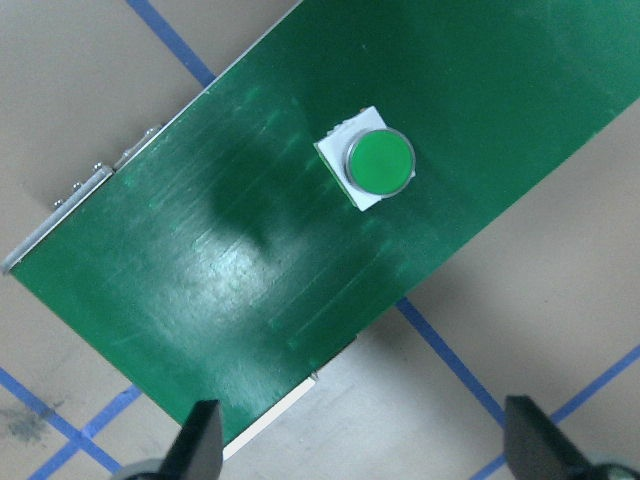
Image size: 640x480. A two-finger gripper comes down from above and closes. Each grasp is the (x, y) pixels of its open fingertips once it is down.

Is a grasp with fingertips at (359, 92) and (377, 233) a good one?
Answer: Yes

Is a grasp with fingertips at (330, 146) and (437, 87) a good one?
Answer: No

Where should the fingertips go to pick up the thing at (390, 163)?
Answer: [[320, 193], [416, 121]]

